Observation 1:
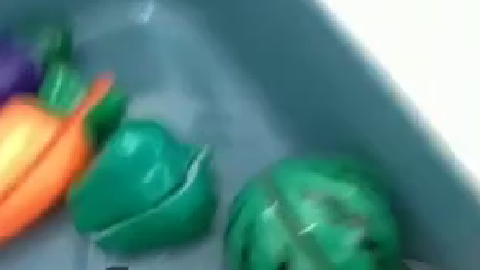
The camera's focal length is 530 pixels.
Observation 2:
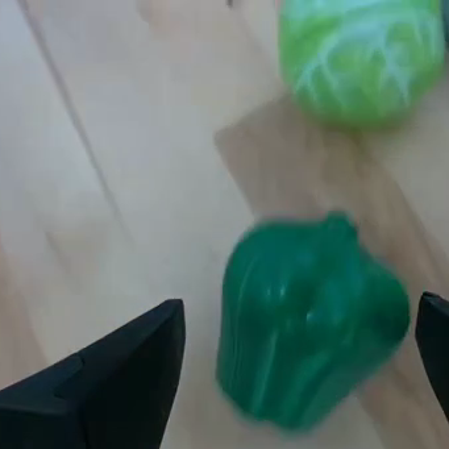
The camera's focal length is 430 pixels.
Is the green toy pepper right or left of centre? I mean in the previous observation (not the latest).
Left.
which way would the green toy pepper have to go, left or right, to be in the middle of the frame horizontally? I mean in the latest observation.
Left.
